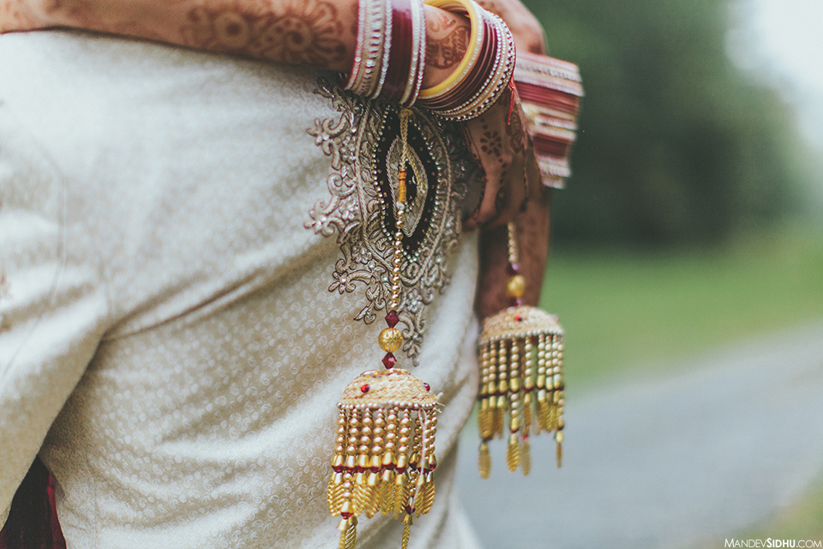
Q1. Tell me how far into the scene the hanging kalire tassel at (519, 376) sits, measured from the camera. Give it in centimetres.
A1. That's 60 cm.

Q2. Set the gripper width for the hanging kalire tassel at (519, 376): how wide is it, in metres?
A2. Around 0.05 m, I'd say.

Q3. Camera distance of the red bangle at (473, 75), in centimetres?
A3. 51 cm or so.

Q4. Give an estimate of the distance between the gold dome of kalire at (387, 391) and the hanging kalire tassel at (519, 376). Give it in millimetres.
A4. It comes to 119 mm.

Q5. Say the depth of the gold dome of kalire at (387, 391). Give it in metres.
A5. Around 0.51 m.

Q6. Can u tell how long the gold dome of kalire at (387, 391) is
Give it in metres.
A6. It measures roughly 0.05 m.

